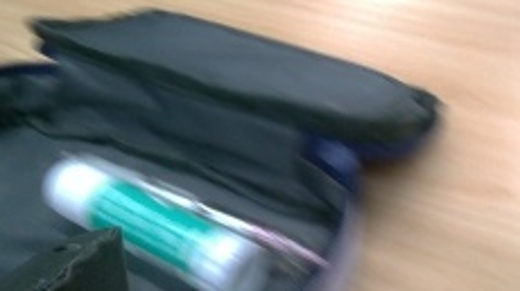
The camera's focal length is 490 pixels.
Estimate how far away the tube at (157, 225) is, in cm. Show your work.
Physical span: about 2.2 cm
Opposite edges: (142, 256), (168, 204)
Apparent span = sqrt((168 - 142)^2 + (256 - 204)^2) = 58 px
Depth = focal length * physical span / apparent span = 490 * 2.2 / 58 = 18.6 cm
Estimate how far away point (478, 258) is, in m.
0.20
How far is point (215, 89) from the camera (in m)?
0.20
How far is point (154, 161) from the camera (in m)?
0.24
